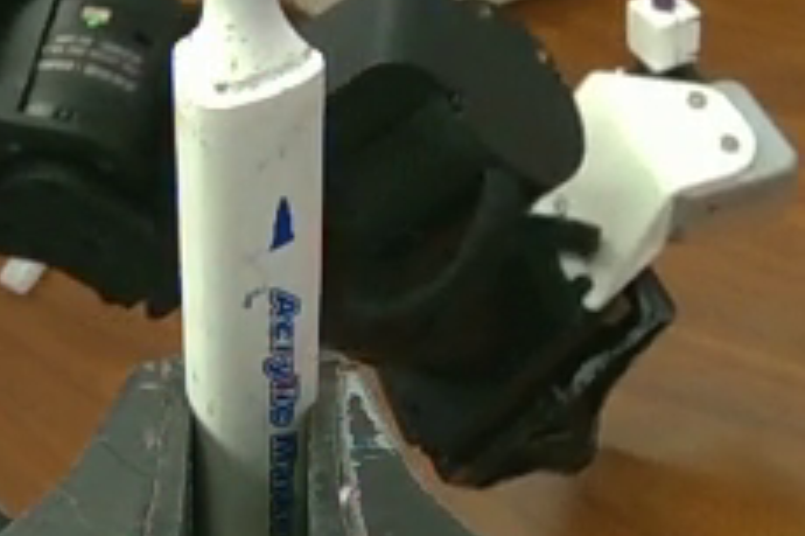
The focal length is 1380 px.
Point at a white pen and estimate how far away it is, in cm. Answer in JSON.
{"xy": [250, 78], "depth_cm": 11.2}
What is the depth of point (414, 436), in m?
0.46
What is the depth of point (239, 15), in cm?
11.1
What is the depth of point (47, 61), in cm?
35.2
